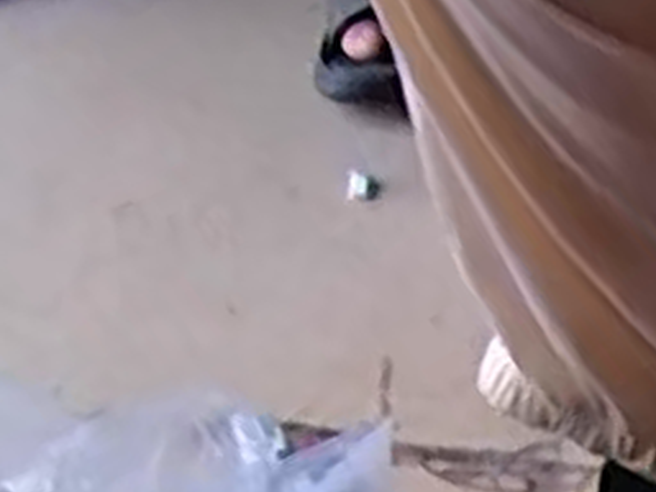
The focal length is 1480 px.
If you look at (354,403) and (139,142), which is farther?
(139,142)

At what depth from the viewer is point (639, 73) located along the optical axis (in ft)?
1.280

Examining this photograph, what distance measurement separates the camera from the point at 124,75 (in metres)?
0.992

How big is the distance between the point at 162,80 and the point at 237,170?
0.117 metres

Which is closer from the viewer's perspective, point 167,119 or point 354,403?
point 354,403

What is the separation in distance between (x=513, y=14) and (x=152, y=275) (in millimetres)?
467

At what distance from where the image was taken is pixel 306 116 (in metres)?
0.961

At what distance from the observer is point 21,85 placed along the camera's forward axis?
3.287ft

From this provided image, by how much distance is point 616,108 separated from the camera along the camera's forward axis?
40.1 cm

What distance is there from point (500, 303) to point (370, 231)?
0.373 m

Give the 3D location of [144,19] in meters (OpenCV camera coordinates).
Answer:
(-0.131, -0.163, 1.074)

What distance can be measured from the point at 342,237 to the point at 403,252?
0.135ft

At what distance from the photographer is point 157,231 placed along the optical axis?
34.23 inches

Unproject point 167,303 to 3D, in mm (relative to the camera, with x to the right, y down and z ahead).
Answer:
(-86, 31, 804)

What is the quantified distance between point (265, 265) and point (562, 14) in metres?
0.469

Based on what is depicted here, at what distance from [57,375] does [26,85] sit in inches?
12.10

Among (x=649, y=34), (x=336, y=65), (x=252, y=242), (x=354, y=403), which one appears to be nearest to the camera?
(x=649, y=34)

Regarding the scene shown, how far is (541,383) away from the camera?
1.618 feet

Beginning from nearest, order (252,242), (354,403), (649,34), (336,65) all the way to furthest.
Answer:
(649,34) < (354,403) < (252,242) < (336,65)

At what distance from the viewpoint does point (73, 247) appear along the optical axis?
84.7 centimetres

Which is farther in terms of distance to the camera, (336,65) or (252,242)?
(336,65)

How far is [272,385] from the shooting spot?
29.36 inches

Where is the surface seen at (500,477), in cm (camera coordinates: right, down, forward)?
(8.1, 10.8, 68.9)
